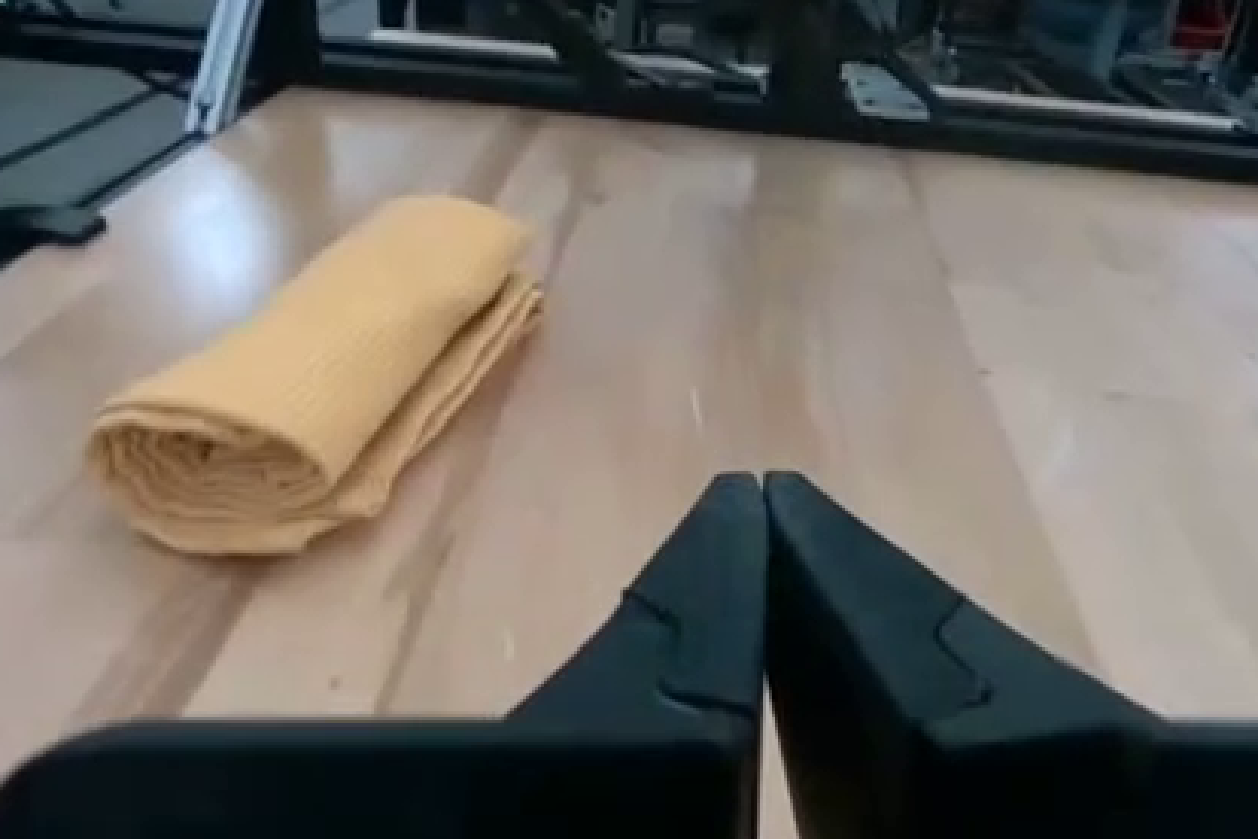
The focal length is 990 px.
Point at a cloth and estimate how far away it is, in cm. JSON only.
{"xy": [250, 451], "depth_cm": 28.1}
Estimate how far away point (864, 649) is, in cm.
6.9
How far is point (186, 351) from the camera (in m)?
0.373
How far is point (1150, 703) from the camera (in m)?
0.260
